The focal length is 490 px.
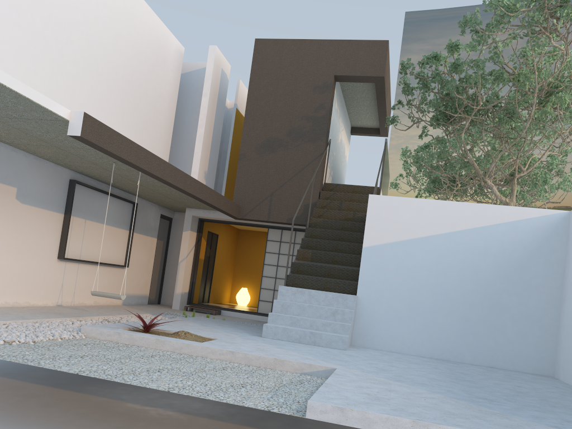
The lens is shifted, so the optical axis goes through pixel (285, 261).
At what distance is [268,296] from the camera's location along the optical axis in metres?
10.5

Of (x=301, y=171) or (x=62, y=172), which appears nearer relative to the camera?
(x=62, y=172)

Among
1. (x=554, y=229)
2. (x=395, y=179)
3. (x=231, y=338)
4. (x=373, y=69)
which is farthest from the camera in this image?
(x=395, y=179)

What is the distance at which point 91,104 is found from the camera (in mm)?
8191

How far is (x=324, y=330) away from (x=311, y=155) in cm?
429

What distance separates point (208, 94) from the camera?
35.1 ft

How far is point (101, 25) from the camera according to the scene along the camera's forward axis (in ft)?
26.9

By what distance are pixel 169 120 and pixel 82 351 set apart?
290 inches

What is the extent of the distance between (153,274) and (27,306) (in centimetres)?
388

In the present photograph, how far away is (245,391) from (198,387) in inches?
14.3

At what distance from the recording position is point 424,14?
71.5ft

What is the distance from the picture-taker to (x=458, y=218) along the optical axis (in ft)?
23.0

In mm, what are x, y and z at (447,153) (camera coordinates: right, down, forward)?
(3301, -2200, 10067)

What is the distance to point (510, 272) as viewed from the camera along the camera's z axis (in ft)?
22.3

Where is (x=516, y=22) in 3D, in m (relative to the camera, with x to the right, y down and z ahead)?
(9.41, -9.76, 20.14)

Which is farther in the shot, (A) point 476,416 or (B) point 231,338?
(B) point 231,338

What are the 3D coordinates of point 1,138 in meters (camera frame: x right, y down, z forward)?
(-3.63, -1.56, 6.29)

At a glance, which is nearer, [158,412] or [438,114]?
[158,412]

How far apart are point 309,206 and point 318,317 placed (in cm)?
330

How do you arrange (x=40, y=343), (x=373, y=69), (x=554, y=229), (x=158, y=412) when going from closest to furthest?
(x=40, y=343)
(x=158, y=412)
(x=554, y=229)
(x=373, y=69)

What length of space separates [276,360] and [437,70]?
272 inches

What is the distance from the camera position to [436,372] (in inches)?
216

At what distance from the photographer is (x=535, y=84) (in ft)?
24.0
